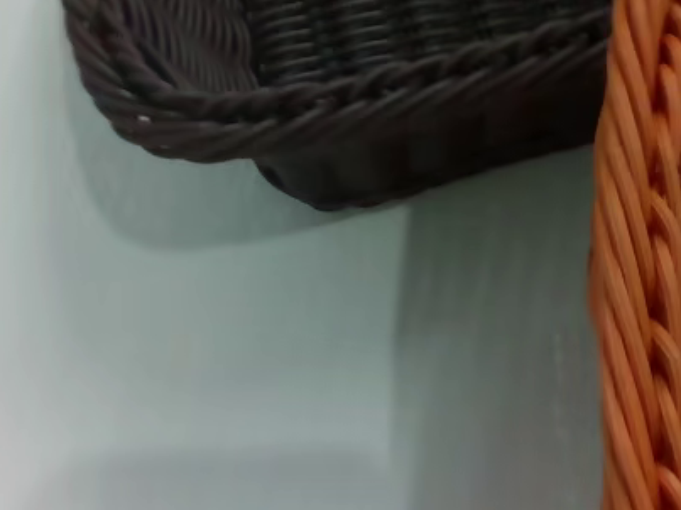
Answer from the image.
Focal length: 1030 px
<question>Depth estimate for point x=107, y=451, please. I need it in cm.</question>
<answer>39.7</answer>
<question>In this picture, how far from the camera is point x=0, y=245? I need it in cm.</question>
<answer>43.3</answer>
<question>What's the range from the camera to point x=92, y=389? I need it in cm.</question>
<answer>40.6</answer>
